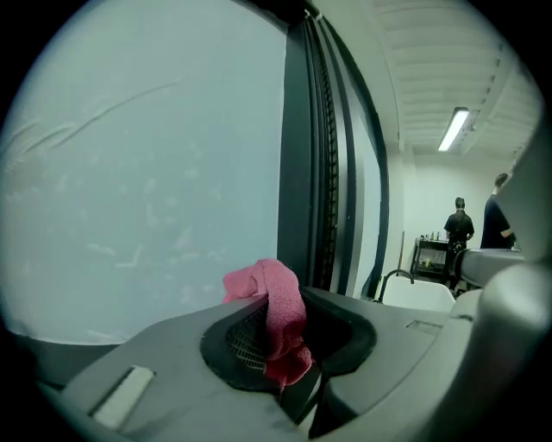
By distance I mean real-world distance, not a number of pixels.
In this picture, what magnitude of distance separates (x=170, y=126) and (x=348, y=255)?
0.249 m

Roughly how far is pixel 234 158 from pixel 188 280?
141mm

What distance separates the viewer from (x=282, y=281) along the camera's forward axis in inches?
3.89

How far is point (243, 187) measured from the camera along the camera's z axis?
14.9cm

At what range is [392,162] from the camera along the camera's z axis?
0.957 metres

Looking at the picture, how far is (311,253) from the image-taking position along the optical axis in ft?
0.508

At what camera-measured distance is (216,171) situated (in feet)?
0.411

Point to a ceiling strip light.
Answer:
(454,129)

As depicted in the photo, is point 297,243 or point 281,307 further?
point 297,243

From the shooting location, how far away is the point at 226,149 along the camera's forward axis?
0.424ft

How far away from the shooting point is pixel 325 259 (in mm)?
150

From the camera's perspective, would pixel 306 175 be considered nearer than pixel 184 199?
No

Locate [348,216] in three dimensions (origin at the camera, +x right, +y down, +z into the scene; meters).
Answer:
(0.090, -0.007, 0.153)

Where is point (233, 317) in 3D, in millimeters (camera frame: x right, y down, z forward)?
(-25, 54, 61)

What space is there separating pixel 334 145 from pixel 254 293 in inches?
6.98

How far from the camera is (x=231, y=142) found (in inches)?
5.19

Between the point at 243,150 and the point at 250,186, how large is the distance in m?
0.045
